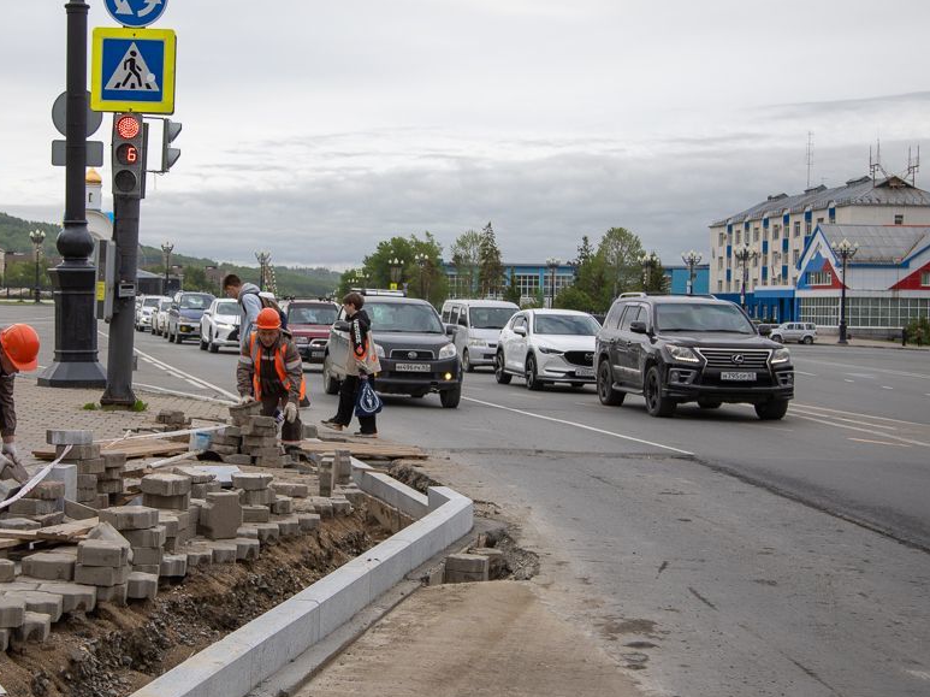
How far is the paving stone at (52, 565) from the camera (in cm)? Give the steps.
Endpoints: (21, 565), (75, 565)
Actual size: about 23.1 cm
Apparent size = 75 - 21 = 54 px
Focal length: about 1290 px
Distance from the camera = focal length * actual size / apparent size = 1290 * 23.1 / 54 = 551.8 cm
